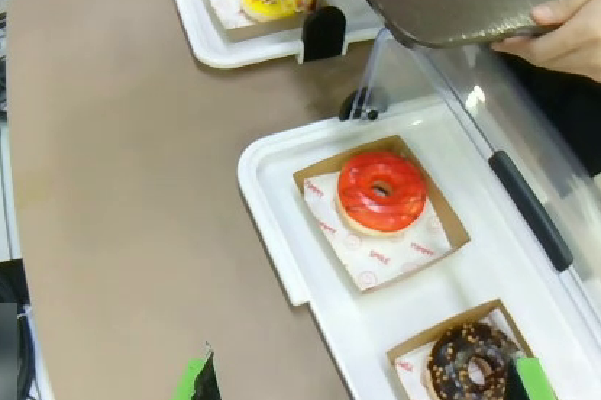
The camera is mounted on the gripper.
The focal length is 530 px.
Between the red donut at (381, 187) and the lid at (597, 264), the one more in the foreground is the lid.
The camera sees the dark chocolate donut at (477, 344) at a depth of 45.6 centimeters.
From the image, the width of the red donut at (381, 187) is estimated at 8.8 centimeters.
